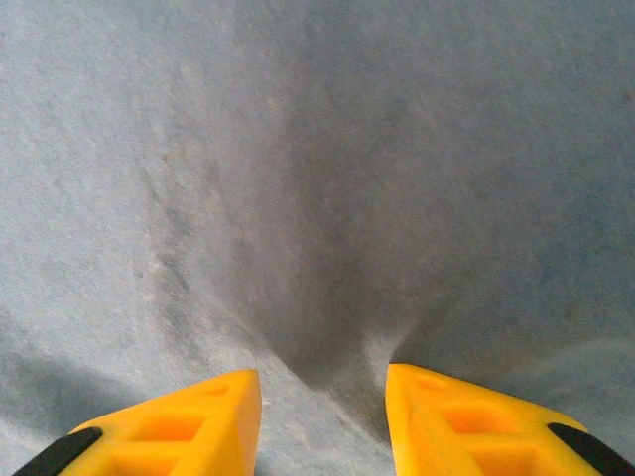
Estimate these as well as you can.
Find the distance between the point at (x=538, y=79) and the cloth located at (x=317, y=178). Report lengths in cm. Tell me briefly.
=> I get 5 cm.
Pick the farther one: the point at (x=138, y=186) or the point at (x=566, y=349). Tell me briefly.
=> The point at (x=138, y=186) is further.
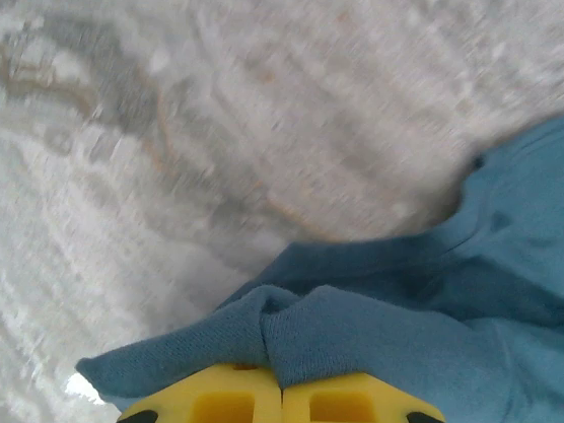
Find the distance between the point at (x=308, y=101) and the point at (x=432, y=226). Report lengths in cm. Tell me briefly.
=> I get 11 cm.
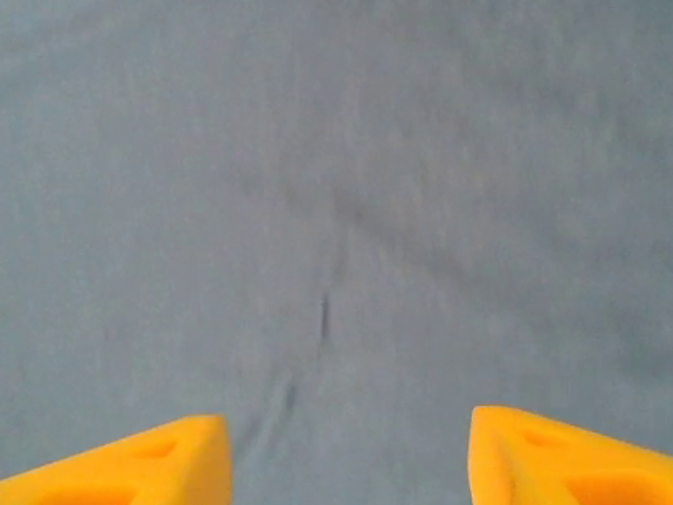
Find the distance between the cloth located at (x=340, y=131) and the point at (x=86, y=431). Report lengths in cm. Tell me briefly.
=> I get 23 cm.
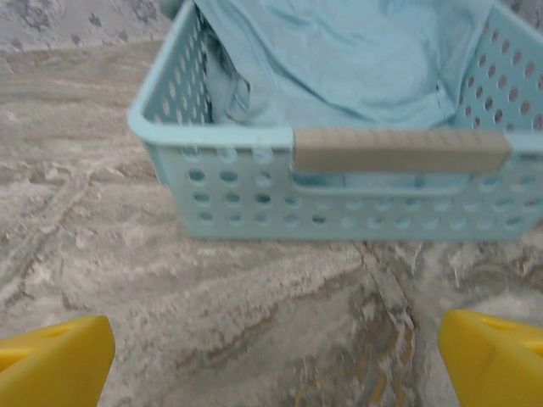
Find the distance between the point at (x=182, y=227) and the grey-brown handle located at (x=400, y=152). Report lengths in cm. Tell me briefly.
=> I get 13 cm.
